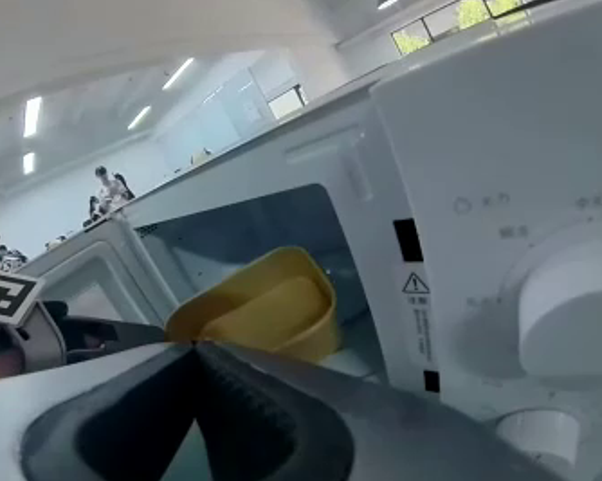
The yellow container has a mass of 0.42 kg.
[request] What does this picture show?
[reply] A robot gripper's view of a yellow container at the opening of a white microwave in a bright room.
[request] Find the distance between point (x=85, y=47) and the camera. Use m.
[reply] The camera is 1.377 meters from point (x=85, y=47).
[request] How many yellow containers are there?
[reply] One
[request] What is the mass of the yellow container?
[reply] 0.42 kg
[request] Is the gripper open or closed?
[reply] Closed or nearly closed
